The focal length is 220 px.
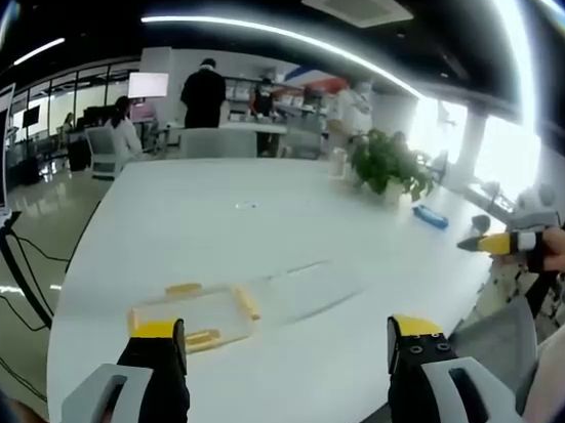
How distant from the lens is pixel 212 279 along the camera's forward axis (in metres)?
0.37

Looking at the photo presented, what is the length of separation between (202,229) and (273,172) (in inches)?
22.97

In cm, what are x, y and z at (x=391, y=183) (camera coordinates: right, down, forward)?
(43.3, -11.3, 78.8)

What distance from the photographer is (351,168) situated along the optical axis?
1.01 meters

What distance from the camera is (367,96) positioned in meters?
1.56

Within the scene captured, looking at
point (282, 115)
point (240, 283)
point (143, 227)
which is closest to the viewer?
point (240, 283)

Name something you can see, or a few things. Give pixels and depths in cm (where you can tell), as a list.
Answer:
- big white table (258,227): 54.8 cm
- clear box (194,314)

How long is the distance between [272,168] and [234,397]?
3.295ft

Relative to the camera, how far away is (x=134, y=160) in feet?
5.97

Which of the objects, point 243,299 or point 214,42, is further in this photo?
point 214,42

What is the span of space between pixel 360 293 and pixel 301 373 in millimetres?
207

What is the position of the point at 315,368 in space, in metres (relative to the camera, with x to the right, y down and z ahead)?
(0.044, 0.214, 0.239)

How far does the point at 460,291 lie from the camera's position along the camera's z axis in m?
0.40

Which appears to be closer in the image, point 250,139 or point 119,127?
point 250,139

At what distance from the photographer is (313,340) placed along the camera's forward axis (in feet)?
0.93

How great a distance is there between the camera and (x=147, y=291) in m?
0.30

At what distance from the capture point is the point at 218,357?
0.23 m

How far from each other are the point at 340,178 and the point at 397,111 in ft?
16.84
